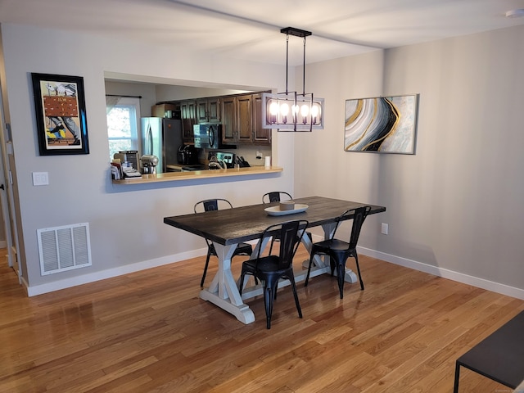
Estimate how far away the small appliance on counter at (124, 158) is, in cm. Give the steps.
Edges: (113, 160), (138, 160)
Physical size: about 36.7 cm
Size in pixels = 138 - 113 = 25 px
Focal length: about 380 px
Depth = focal length * physical size / size in pixels = 380 * 36.7 / 25 = 557.8 cm
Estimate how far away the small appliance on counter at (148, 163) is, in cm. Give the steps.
Edges: (149, 154), (149, 174)
Physical size: about 23.8 cm
Size in pixels = 174 - 154 = 20 px
Depth = focal length * physical size / size in pixels = 380 * 23.8 / 20 = 452.2 cm
